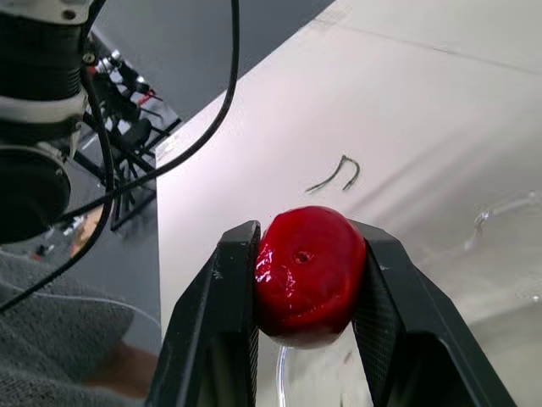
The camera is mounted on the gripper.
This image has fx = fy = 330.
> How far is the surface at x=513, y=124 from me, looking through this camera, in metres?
0.235 m
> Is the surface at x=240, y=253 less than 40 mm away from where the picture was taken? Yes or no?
no
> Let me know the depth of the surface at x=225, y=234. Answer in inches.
3.2 in
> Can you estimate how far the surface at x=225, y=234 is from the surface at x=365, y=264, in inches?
1.3 in
